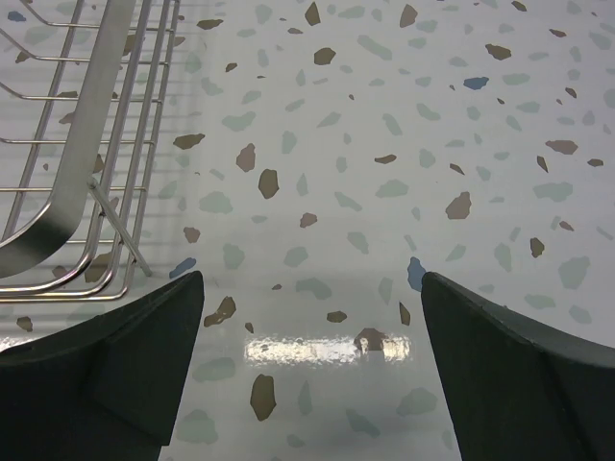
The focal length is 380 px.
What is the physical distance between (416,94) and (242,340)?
0.652 ft

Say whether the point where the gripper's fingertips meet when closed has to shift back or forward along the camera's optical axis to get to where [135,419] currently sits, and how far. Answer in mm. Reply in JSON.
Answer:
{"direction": "back", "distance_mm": 56}

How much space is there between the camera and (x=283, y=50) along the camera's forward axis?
0.274m

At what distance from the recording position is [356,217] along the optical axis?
8.75 inches

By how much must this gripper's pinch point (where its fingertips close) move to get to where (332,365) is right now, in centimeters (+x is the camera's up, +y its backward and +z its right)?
(-4.7, -4.0, 1.0)

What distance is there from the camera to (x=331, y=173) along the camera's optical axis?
234 millimetres

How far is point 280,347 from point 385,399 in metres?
0.058

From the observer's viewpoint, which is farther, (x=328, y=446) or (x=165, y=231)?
(x=165, y=231)

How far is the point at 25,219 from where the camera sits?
21.4cm

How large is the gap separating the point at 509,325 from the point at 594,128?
0.240 meters

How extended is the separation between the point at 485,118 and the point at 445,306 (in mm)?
184

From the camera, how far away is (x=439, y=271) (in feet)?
0.693

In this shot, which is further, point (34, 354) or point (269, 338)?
point (269, 338)

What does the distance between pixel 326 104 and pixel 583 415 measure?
9.09 inches

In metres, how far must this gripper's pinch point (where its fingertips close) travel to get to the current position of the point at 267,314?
0.059

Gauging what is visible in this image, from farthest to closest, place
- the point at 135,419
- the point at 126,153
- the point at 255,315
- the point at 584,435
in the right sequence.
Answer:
the point at 126,153 > the point at 255,315 > the point at 135,419 > the point at 584,435

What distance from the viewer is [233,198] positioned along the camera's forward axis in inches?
8.84

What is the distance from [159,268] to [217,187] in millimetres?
58

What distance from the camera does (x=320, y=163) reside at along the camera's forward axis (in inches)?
9.30

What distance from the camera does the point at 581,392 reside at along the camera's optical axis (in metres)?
0.060

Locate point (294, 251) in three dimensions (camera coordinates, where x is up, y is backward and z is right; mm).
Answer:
(-8, -213, -12)

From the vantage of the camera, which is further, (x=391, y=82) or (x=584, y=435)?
(x=391, y=82)

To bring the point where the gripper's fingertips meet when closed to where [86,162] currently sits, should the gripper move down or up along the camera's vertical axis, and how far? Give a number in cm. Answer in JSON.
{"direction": "up", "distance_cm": 3.9}

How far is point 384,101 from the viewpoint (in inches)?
10.16

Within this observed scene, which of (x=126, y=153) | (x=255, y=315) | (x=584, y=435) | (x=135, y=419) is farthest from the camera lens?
(x=126, y=153)

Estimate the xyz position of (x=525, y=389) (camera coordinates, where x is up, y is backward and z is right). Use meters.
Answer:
(-0.031, -0.076, 0.043)

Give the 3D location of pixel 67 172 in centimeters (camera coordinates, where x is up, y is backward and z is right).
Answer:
(1.8, -10.3, -6.8)
